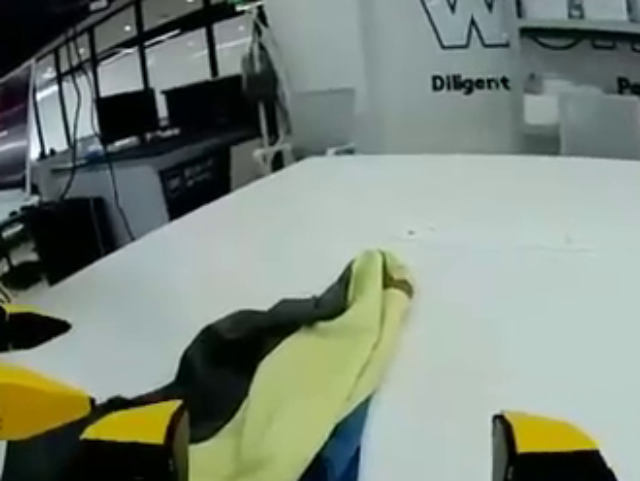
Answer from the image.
- What distance is the spot at pixel (578, 441) from the camera at (centimetres)?
- 7.6 cm
- Depth of the spot at pixel (398, 160) minus depth of the spot at pixel (212, 427) (centimetres)?
- 80.6 cm
- I want to know how far the spot at pixel (398, 160) is from the spot at pixel (555, 37). I need it in centimetres.
- 189.8 cm
- The spot at pixel (478, 132) to the spot at pixel (569, 35), how far (centimetres)?
- 92.4 cm
- Need to know if the spot at pixel (569, 35) is further from the camera than the spot at pixel (253, 332). Yes or no?
- Yes
